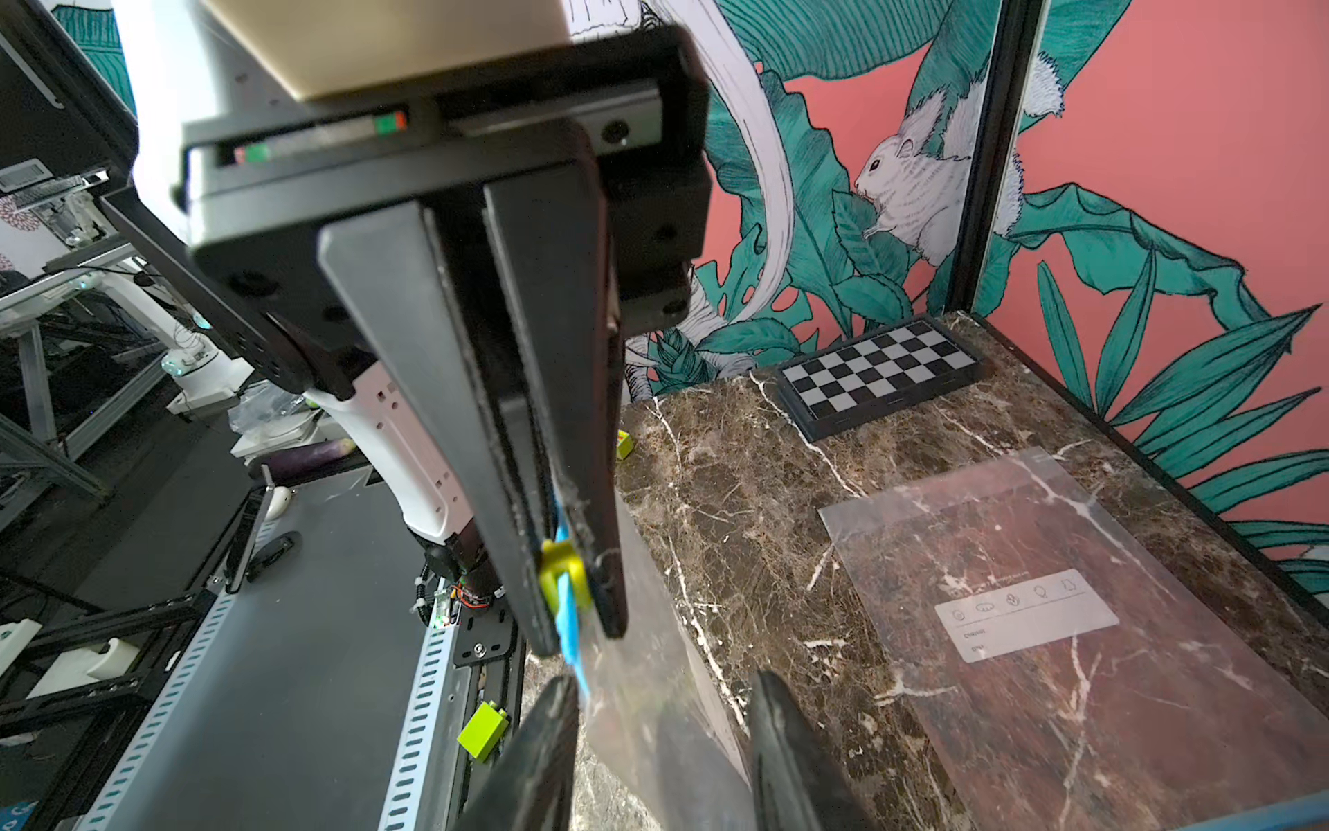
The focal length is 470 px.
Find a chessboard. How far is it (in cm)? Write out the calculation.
Position in the image: (902, 365)
Opposite edges: (786, 406), (957, 343)
Apparent span = √((957 - 786)² + (406 - 343)²) = 182 px
Real span ≈ 24.8 cm
Distance from the camera = focal length × real span / apparent span = 470 × 24.8 / 182 = 64.0 cm
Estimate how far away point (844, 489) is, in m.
0.570
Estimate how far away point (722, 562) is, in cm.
54.2
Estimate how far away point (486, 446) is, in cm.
8.4
